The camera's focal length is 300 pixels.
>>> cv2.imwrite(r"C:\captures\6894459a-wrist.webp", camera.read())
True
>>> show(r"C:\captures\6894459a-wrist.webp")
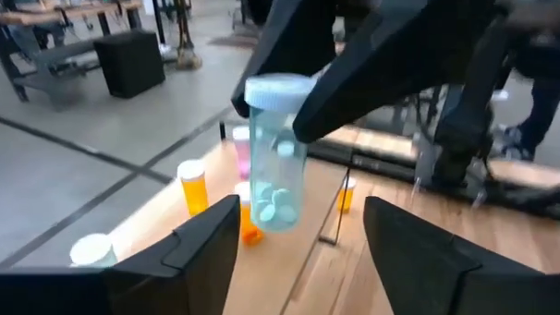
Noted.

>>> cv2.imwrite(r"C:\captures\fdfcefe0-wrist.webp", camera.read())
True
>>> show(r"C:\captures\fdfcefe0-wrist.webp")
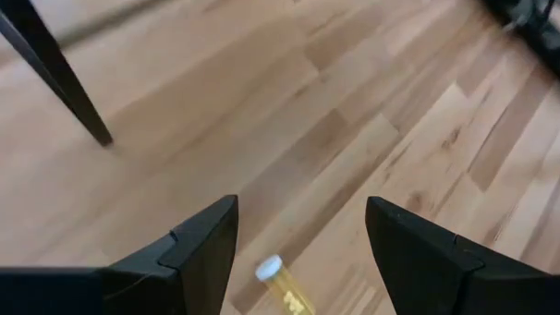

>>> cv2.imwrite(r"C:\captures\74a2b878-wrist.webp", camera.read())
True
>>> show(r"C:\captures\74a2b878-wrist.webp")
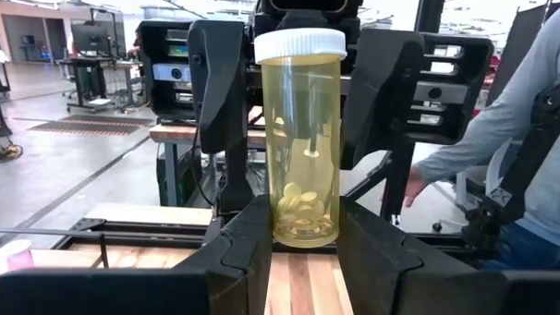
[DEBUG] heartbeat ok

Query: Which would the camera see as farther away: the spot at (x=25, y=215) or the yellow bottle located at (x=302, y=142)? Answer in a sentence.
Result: Comparing the spot at (x=25, y=215) with the yellow bottle located at (x=302, y=142), the object at greater depth is the spot at (x=25, y=215).
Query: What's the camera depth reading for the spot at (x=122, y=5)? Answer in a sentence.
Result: The range from the camera to the spot at (x=122, y=5) is 493.1 cm.
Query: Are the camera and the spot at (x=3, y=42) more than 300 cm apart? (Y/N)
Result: Y
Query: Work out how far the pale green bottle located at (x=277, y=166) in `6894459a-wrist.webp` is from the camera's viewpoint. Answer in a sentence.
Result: The scene depth at the pale green bottle located at (x=277, y=166) in `6894459a-wrist.webp` is 11.5 cm.
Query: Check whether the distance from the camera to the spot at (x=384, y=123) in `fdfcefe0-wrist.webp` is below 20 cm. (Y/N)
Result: N
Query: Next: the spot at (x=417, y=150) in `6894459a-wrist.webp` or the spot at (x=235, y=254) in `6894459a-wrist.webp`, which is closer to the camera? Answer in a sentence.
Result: Between the spot at (x=417, y=150) in `6894459a-wrist.webp` and the spot at (x=235, y=254) in `6894459a-wrist.webp`, the one that comes first in depth is the spot at (x=235, y=254) in `6894459a-wrist.webp`.
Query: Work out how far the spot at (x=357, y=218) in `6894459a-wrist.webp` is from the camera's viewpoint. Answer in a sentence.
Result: The camera sees the spot at (x=357, y=218) in `6894459a-wrist.webp` at a depth of 53.2 cm.
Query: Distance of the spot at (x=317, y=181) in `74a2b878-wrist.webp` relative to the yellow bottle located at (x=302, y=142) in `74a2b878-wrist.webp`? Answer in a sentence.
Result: distance from the yellow bottle located at (x=302, y=142) in `74a2b878-wrist.webp` to the spot at (x=317, y=181) in `74a2b878-wrist.webp` is roughly 1.4 cm
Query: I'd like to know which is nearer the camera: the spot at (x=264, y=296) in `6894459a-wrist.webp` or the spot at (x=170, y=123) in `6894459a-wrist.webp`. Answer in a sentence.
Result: Comparing the spot at (x=264, y=296) in `6894459a-wrist.webp` with the spot at (x=170, y=123) in `6894459a-wrist.webp`, the nearer to the camera is the spot at (x=264, y=296) in `6894459a-wrist.webp`.
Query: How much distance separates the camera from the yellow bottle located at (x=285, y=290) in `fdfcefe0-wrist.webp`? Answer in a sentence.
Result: By my estimate, the yellow bottle located at (x=285, y=290) in `fdfcefe0-wrist.webp` is 29.1 cm from the camera.
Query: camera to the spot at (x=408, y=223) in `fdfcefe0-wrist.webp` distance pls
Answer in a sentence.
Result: The photo places the spot at (x=408, y=223) in `fdfcefe0-wrist.webp` at a depth of 8.2 cm.
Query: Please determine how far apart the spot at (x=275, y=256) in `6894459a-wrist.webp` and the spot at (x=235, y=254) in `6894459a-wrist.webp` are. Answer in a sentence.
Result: distance from the spot at (x=275, y=256) in `6894459a-wrist.webp` to the spot at (x=235, y=254) in `6894459a-wrist.webp` is roughly 19.9 cm
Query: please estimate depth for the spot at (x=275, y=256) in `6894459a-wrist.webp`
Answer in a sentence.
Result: The distance between the lens and the spot at (x=275, y=256) in `6894459a-wrist.webp` is 28.7 cm.
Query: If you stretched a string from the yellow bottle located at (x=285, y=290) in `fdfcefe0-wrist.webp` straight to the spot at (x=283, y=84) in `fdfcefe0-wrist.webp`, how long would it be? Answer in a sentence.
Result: A straight line from the yellow bottle located at (x=285, y=290) in `fdfcefe0-wrist.webp` to the spot at (x=283, y=84) in `fdfcefe0-wrist.webp` would be 22.3 cm long.
